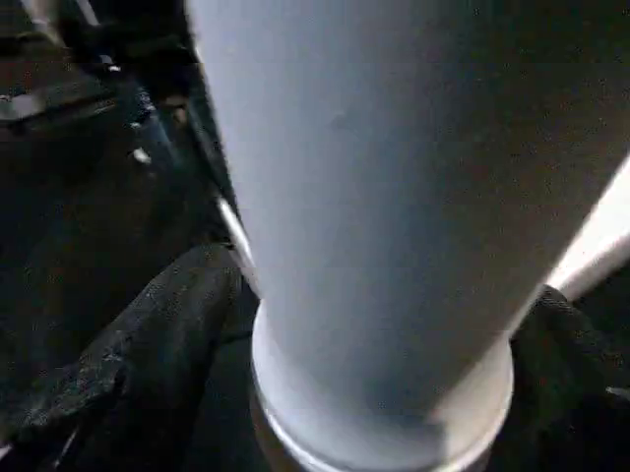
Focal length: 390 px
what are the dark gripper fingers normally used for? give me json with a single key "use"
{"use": "gripping and holding objects"}
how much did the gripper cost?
i can't tell what the gripper cost from a photo.
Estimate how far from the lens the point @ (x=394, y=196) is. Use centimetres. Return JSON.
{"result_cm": 4.2}
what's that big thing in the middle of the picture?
it's a smooth, pale grey-white rounded object like a tube, with a wider collar near the bottom.
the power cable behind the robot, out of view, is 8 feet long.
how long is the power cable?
8 feet
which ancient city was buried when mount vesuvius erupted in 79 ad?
pompeii
